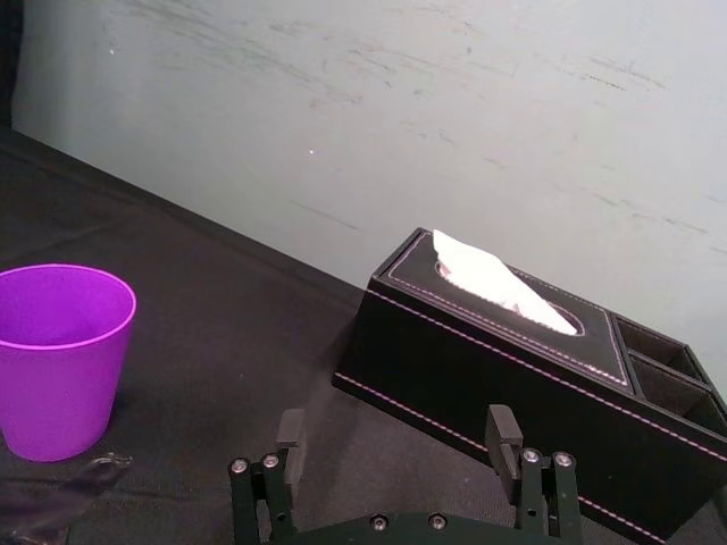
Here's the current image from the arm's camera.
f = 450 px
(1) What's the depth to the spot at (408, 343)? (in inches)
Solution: approximately 11.4 in
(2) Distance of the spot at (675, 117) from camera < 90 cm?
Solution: yes
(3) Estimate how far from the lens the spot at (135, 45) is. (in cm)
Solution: approximately 73.2 cm
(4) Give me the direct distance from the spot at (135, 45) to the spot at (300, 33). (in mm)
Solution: approximately 305 mm
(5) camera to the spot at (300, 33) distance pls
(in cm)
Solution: approximately 63.6 cm
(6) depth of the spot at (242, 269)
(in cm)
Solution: approximately 42.2 cm
